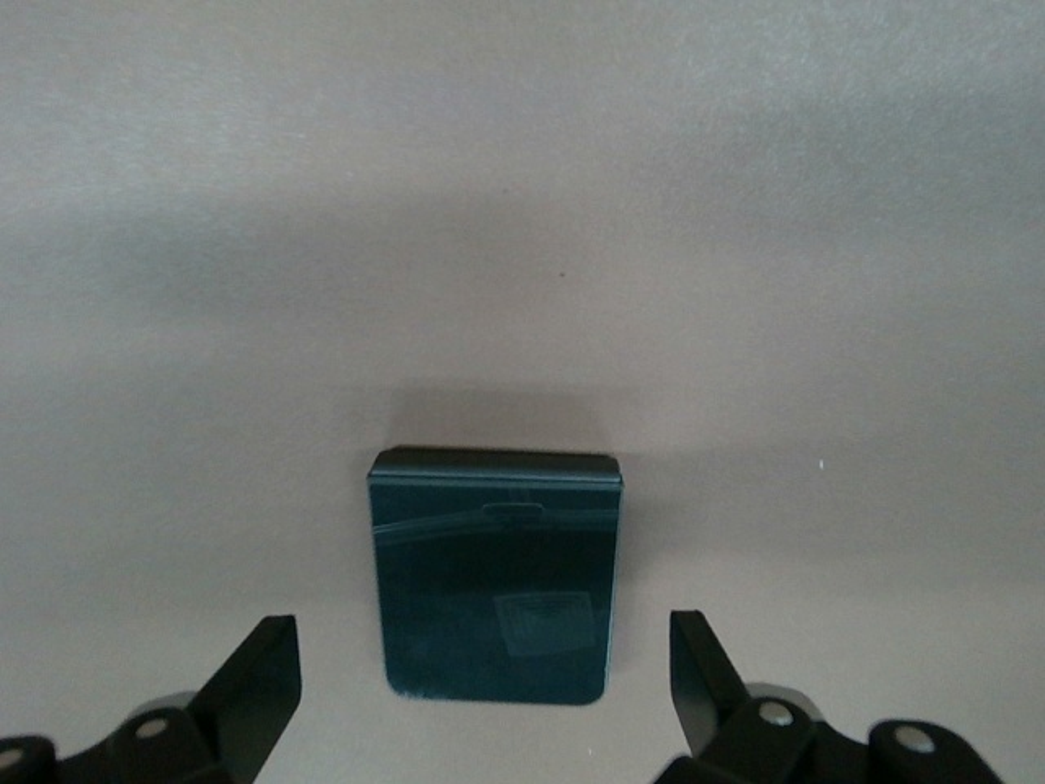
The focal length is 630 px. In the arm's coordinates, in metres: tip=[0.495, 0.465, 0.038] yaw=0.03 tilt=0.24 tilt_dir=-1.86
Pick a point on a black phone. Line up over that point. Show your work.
Black phone: at (495, 577)
Going straight down, the gripper lands at: (492, 582)
Error right in the picture ≈ 0.001 m
Error up in the picture ≈ 0.001 m
Picture right, in the arm's axes = (cos(yaw), sin(yaw)) = (cos(0.03), sin(0.03)) = (1.000, 0.030)
Picture up, in the arm's axes = (-sin(yaw), cos(yaw)) = (-0.030, 1.000)
Move = error right × picture right + error up × picture up = 0.001 × (1.000, 0.030) + 0.001 × (-0.030, 1.000) = (0.001, 0.001) m
Goal = tip + move = (0.495, 0.465) + (0.001, 0.001) = (0.496, 0.466) m
Length of the move = √(0.001² + 0.001²) = 0.001 m
Lined up before the move (within 0.02 m)? 0.001 < 0.02, so yes
